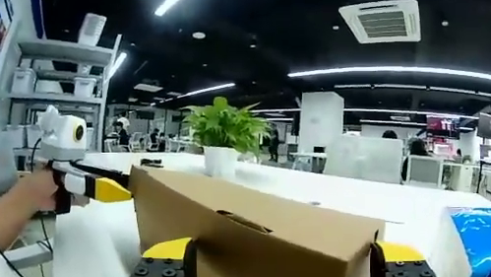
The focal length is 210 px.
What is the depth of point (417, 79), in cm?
383.0
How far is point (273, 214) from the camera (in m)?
0.123
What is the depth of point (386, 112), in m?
5.293
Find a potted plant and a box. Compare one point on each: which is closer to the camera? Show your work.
Potted plant: pixel (227, 131), depth ≈ 79.8 cm
Box: pixel (282, 265), depth ≈ 8.1 cm
Compare the depths: 8.1 < 79.8
Closer: box
